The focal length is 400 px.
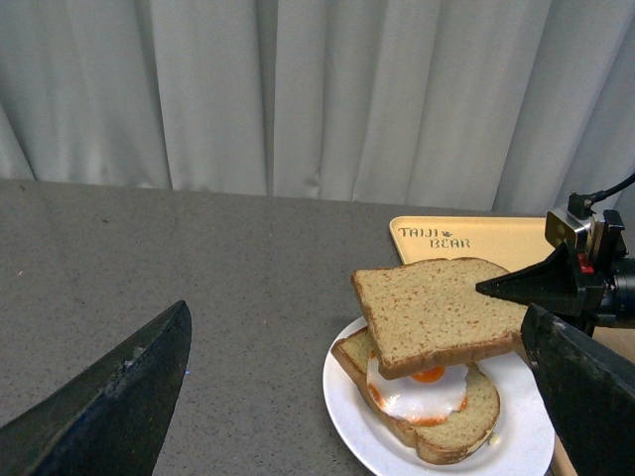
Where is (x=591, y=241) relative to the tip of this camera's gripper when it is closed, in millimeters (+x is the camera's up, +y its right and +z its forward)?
(20, 195, 191)

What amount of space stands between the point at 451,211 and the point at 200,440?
562mm

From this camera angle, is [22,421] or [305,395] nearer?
[22,421]

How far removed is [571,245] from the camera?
303mm

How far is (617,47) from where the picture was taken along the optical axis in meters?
0.57

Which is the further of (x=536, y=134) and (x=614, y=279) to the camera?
(x=536, y=134)

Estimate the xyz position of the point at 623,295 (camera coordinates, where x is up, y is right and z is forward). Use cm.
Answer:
(-3.7, 22.1, 28.3)

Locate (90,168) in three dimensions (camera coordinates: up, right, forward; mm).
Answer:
(140, -418, 727)

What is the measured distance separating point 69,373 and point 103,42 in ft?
1.57

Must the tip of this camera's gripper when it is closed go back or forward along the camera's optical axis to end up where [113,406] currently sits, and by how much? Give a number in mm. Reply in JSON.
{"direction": "back", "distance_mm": 35}

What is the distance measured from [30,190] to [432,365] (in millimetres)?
756

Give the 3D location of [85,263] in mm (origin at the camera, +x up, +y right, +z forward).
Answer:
(-27, -317, 539)

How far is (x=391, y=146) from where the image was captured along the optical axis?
665 millimetres

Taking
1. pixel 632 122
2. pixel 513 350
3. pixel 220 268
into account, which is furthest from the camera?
pixel 632 122

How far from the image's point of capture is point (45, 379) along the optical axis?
0.38m

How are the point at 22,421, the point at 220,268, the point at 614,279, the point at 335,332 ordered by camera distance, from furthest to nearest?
the point at 220,268 > the point at 335,332 > the point at 614,279 > the point at 22,421

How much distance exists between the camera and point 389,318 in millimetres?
343

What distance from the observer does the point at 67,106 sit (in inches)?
26.10

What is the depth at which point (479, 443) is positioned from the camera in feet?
1.07

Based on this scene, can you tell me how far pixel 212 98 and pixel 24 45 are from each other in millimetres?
298

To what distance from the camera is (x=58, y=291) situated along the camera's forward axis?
0.49 metres

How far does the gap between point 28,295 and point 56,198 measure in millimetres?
276

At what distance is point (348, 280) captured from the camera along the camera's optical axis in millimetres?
537

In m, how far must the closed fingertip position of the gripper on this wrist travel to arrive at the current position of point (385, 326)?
0.25

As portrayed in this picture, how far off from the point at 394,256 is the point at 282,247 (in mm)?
168

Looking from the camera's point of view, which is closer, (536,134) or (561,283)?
(561,283)

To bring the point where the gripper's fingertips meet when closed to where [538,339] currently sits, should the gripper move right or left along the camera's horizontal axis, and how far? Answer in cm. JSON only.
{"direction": "right", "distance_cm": 4.2}
